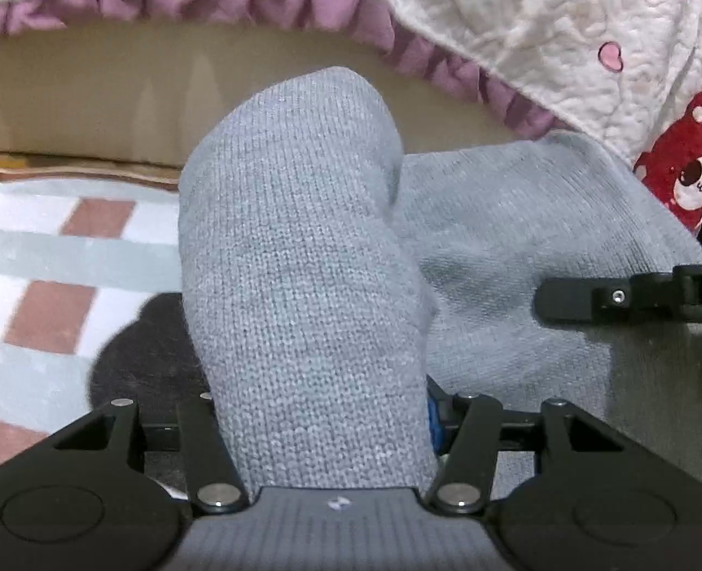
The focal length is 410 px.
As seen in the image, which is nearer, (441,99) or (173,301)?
(173,301)

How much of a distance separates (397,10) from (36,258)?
0.379m

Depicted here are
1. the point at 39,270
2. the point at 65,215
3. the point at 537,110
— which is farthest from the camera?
the point at 537,110

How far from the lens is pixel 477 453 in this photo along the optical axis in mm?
75

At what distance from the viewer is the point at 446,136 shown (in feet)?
1.399

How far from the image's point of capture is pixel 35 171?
0.361 metres

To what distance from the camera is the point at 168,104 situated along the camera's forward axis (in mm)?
376

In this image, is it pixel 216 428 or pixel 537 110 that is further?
pixel 537 110

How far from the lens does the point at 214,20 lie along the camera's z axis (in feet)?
1.041

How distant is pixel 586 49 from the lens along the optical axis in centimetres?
33.7

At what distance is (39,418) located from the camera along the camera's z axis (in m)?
0.192

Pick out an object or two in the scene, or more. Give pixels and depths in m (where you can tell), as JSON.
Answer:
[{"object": "checked mat", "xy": [19, 281], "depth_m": 0.258}, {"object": "bear-print quilt", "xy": [577, 13], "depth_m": 0.313}, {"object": "grey knit", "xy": [298, 270]}]

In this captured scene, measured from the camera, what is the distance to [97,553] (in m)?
0.041

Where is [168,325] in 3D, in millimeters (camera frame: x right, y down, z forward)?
(-133, 30, 277)

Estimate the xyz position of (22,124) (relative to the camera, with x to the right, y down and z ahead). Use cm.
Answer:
(-40.4, -20.0, 35.3)

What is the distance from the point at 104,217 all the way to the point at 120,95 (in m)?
0.143

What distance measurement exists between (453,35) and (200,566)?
0.423 metres

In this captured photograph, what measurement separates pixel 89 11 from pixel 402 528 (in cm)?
45.7
